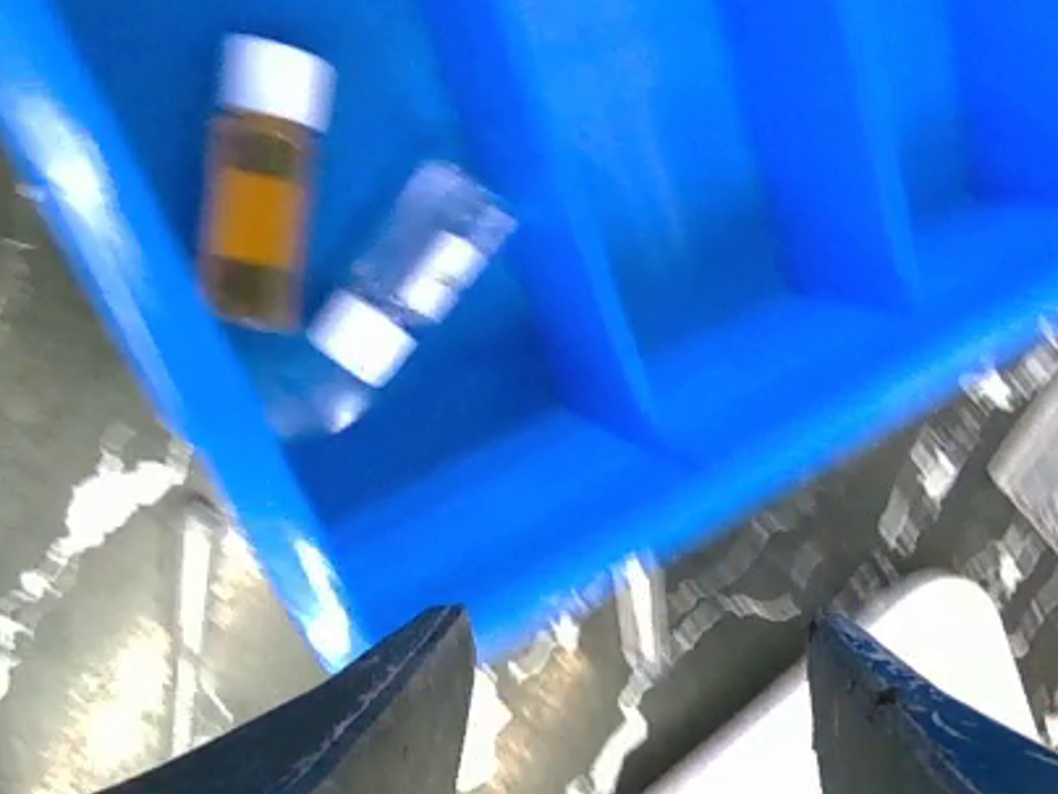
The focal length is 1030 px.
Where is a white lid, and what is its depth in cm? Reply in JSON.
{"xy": [281, 79], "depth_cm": 22.1}
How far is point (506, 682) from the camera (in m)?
0.318
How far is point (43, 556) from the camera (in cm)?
24.6
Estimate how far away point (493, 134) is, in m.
0.243
